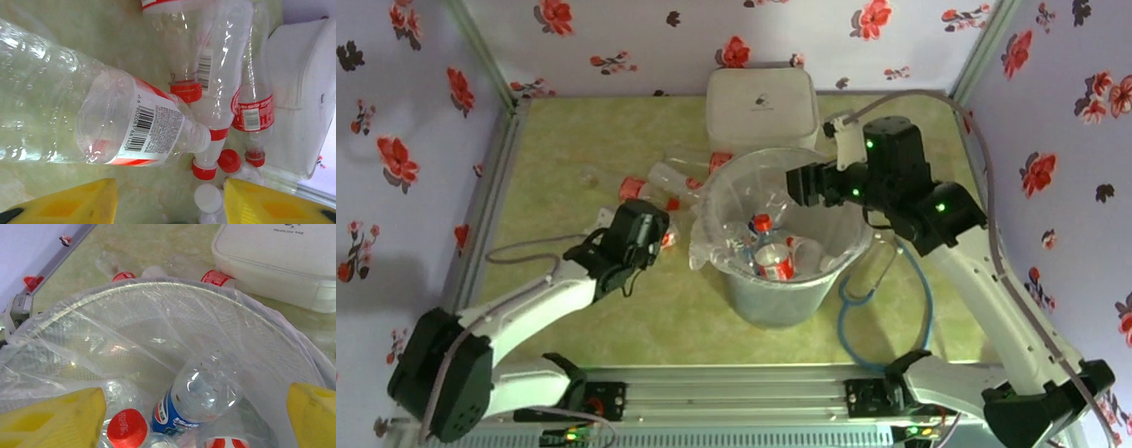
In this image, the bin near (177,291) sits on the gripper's left.
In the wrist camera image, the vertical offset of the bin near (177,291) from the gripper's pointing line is 3 millimetres up.
